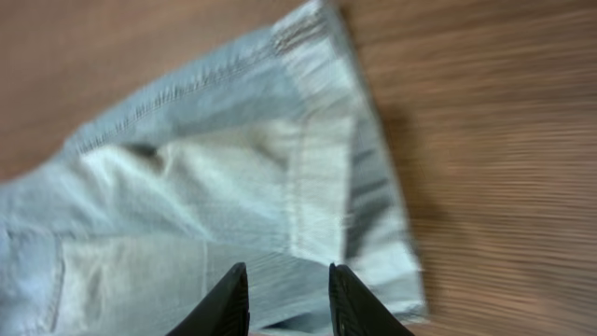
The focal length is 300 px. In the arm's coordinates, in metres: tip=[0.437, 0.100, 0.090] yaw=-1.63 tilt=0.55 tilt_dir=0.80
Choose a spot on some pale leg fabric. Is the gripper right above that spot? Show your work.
Pale leg fabric: pixel (214, 187)
Going straight down, the gripper lands at: (362, 216)
Gap right in the picture: about -0.105 m
Gap up in the picture: about 0.011 m
Picture right, in the arm's axes = (cos(yaw), sin(yaw)) = (cos(-1.63), sin(-1.63)) = (-0.059, -0.998)
Picture up, in the arm's axes = (-sin(yaw), cos(yaw)) = (0.998, -0.059)
Move = gap right * picture right + gap up * picture up = -0.105 * (-0.059, -0.998) + 0.011 * (0.998, -0.059) = (0.017, 0.104) m
New position = tip + move = (0.437, 0.100) + (0.017, 0.104) = (0.454, 0.204) m
Length of the move = sqrt(0.017^2 + 0.104^2) = 0.105 m
Lined up (within 0.02 m)? 0.105 >= 0.02, so no
